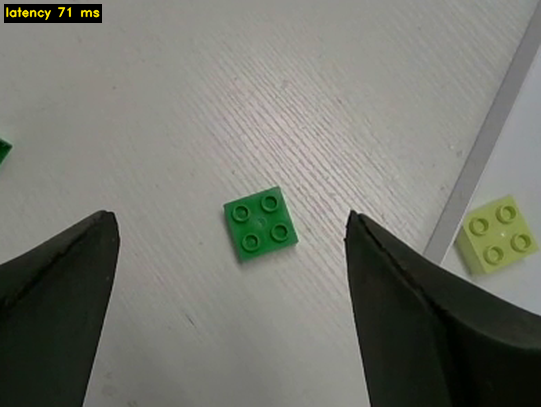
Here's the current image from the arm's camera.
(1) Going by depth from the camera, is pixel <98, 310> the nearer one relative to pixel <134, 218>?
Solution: yes
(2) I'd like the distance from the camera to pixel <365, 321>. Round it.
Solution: approx. 13 centimetres
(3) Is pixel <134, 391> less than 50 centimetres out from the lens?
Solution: yes
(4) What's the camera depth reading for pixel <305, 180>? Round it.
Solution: approx. 31 centimetres
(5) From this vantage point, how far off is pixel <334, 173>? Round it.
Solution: approx. 31 centimetres
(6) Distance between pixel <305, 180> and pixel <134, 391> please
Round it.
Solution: approx. 15 centimetres
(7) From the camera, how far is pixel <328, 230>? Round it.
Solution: approx. 30 centimetres
